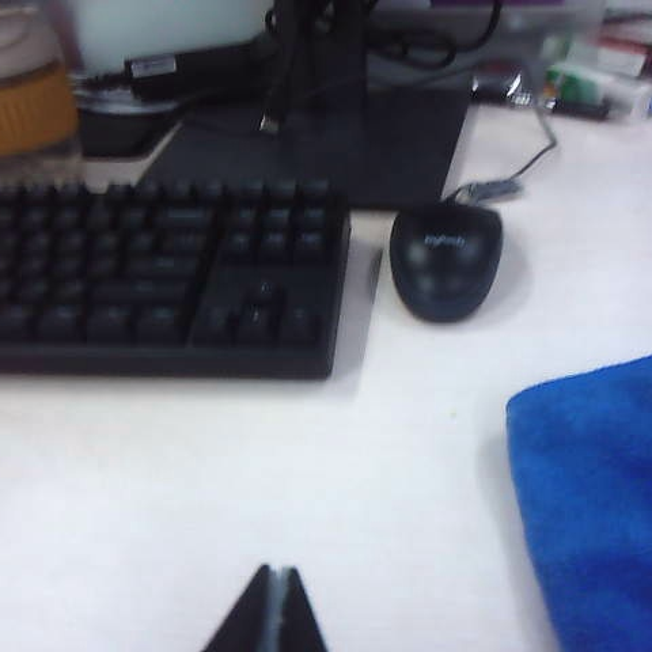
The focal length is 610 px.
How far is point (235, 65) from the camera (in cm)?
54.9
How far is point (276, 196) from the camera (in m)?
0.357
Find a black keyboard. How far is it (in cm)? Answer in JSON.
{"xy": [150, 279], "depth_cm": 31.6}
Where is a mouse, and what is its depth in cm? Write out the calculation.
Location: (444, 245)
Edge pixels: (390, 261), (499, 261)
Apparent size = 499 − 390 = 109 px
Real size ≈ 5.7 cm
Depth = focal length × real size / apparent size = 610 × 5.7 / 109 = 31.9 cm
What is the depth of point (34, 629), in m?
0.212
